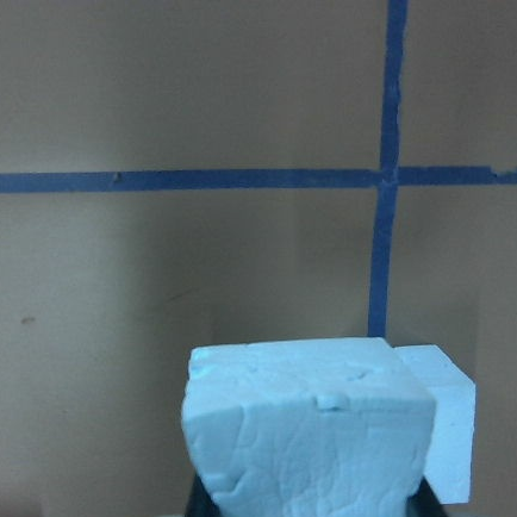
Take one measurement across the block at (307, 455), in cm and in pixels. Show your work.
Actual span ≈ 5.6 cm
Edges: (191, 455), (424, 455)
Span in pixels = 424 - 191 = 233 px
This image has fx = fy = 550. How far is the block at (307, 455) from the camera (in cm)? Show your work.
Distance from the camera = focal length * actual span / span in pixels = 550 * 5.6 / 233 = 13.2 cm
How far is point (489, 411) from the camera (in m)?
0.312
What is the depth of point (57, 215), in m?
0.278
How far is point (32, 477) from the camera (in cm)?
31.0
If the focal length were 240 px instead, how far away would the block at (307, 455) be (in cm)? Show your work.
Distance from the camera = focal length * actual span / span in pixels = 240 * 5.6 / 233 = 5.8 cm
